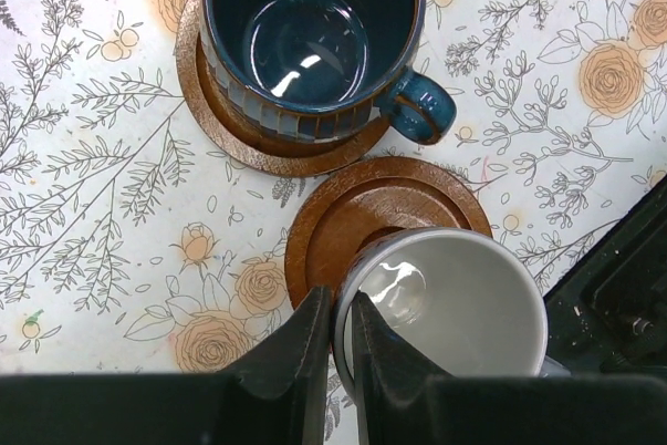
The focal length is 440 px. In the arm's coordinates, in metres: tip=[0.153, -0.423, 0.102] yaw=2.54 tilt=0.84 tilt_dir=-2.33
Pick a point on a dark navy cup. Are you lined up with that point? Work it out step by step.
Dark navy cup: pixel (311, 55)
Going straight down, the gripper lands at: (341, 301)
Error right in the picture ≈ -0.005 m
Error up in the picture ≈ 0.105 m
Picture right, in the arm's axes = (cos(yaw), sin(yaw)) = (cos(2.54), sin(2.54)) = (-0.824, 0.566)
Picture up, in the arm's axes = (-sin(yaw), cos(yaw)) = (-0.566, -0.824)
Move = error right × picture right + error up × picture up = -0.005 × (-0.824, 0.566) + 0.105 × (-0.566, -0.824) = (-0.055, -0.089) m
New position = tip + move = (0.153, -0.423) + (-0.055, -0.089) = (0.098, -0.512) m
Distance to move = √((-0.055)² + (-0.089)²) = 0.105 m
Lined up (within 0.02 m)? 0.105 ≥ 0.02, so no
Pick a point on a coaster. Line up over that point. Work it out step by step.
Coaster: pixel (379, 197)
Going straight down, the gripper lands at: (341, 301)
Error right in the picture ≈ 0.030 m
Error up in the picture ≈ 0.040 m
Picture right, in the arm's axes = (cos(yaw), sin(yaw)) = (cos(2.54), sin(2.54)) = (-0.824, 0.566)
Picture up, in the arm's axes = (-sin(yaw), cos(yaw)) = (-0.566, -0.824)
Move = error right × picture right + error up × picture up = 0.030 × (-0.824, 0.566) + 0.040 × (-0.566, -0.824) = (-0.047, -0.016) m
New position = tip + move = (0.153, -0.423) + (-0.047, -0.016) = (0.106, -0.439) m
Distance to move = √((-0.047)² + (-0.016)²) = 0.050 m
Already lined up (within 0.02 m)? 0.050 ≥ 0.02, so no
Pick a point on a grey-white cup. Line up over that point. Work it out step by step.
Grey-white cup: pixel (448, 288)
Going straight down, the gripper lands at: (341, 301)
Error right in the picture ≈ 0.045 m
Error up in the picture ≈ 0.001 m
Picture right, in the arm's axes = (cos(yaw), sin(yaw)) = (cos(2.54), sin(2.54)) = (-0.824, 0.566)
Picture up, in the arm's axes = (-sin(yaw), cos(yaw)) = (-0.566, -0.824)
Move = error right × picture right + error up × picture up = 0.045 × (-0.824, 0.566) + 0.001 × (-0.566, -0.824) = (-0.038, 0.025) m
New position = tip + move = (0.153, -0.423) + (-0.038, 0.025) = (0.115, -0.398) m
Distance to move = √((-0.038)² + 0.025²) = 0.045 m
Already lined up (within 0.02 m)? 0.045 ≥ 0.02, so no
